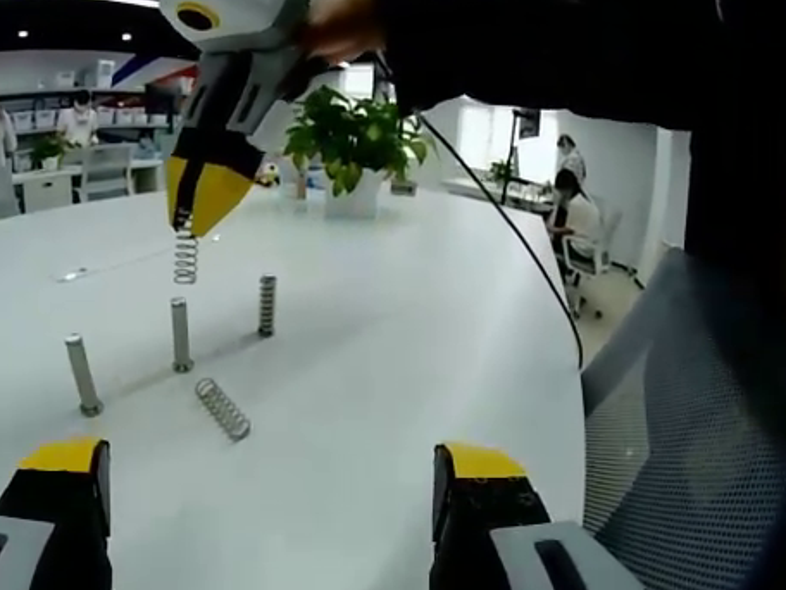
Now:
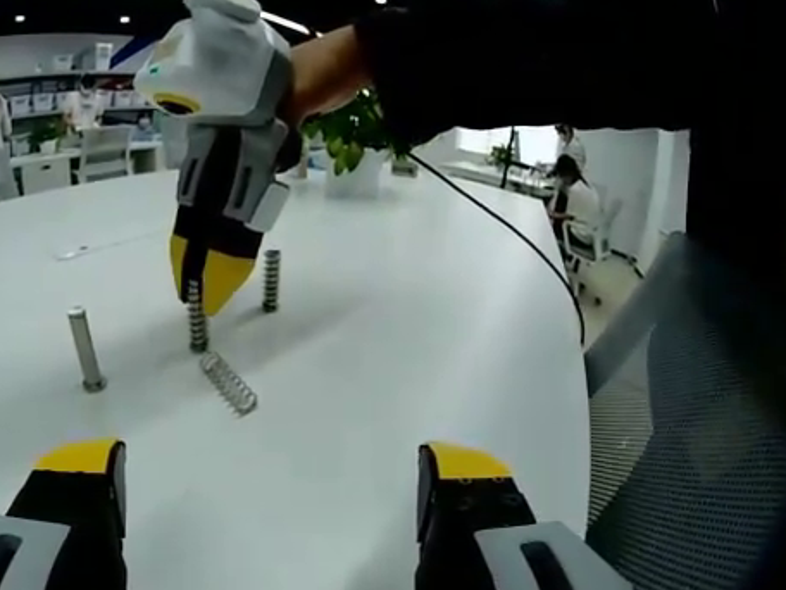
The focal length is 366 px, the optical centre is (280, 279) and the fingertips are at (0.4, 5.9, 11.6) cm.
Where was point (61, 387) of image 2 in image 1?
[58, 411]
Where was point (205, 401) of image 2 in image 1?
[201, 427]
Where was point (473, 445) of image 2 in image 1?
[488, 445]
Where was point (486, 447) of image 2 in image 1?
[501, 448]
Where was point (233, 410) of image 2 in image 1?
[227, 436]
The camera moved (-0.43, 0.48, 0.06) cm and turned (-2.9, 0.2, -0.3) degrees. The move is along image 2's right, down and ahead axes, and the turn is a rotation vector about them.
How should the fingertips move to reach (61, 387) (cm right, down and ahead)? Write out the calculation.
Match in image 1: (58, 411)
Lens distortion: too large to triangulate
Depth ≈ 20.9 cm
Right of the camera ≈ -14.9 cm
Down from the camera ≈ 7.3 cm
From the fingertips = (right, down, depth) - fingertips = (-14.9, 7.3, 20.9) - (0.4, 5.9, 11.6) = (-15.3, 1.4, 9.3) cm
Would the fingertips close on that exact spot? no
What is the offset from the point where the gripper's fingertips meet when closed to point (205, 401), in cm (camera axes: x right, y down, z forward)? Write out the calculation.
Match in image 1: (201, 427)
Lens distortion: small
Without the rotation = (201, 427) rotated by (2.9, -0.2, 0.3) degrees = (200, 406)
Parallax in x = 200 - 205 = -5 px, too small to triangulate
Depth ≈ 21.6 cm
Right of the camera ≈ -4.6 cm
Down from the camera ≈ 7.5 cm
From the fingertips = (right, down, depth) - fingertips = (-4.6, 7.5, 21.6) - (0.4, 5.9, 11.6) = (-5.0, 1.6, 10.0) cm
Would the fingertips close on that exact spot? no
